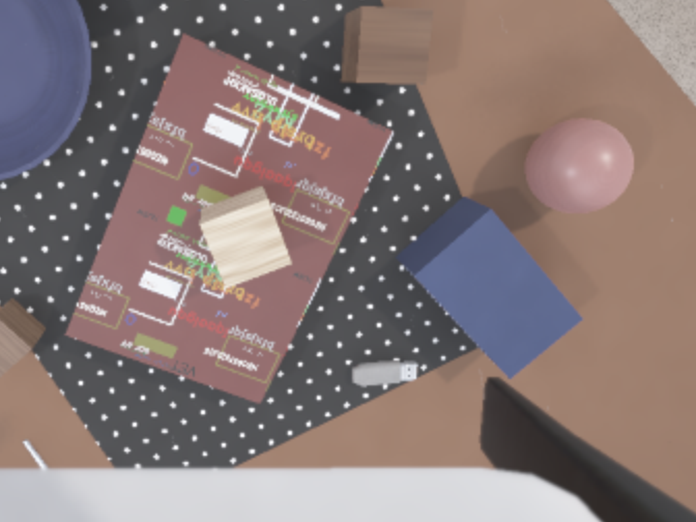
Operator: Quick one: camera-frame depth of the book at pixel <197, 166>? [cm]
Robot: Around 30.1cm.
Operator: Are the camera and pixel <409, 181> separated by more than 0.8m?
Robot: Nope.
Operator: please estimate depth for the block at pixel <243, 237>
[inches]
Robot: Around 11.1in.
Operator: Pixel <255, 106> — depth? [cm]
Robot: Around 29.9cm.
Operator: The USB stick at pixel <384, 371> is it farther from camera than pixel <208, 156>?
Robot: Yep.
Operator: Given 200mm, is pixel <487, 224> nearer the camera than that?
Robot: Nope.
